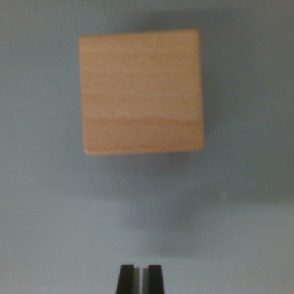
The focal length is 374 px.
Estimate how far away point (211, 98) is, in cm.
17.5
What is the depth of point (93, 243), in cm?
17.9
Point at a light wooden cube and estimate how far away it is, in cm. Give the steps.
Pixel: (141, 91)
Edge pixels: (82, 95), (202, 89)
Size in pixels = √((202 − 82)² + (95 − 89)²) = 120 px
True size ≈ 4.3 cm
Depth = focal length × true size ÷ size in pixels = 374 × 4.3 ÷ 120 = 13.4 cm
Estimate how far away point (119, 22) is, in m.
0.175
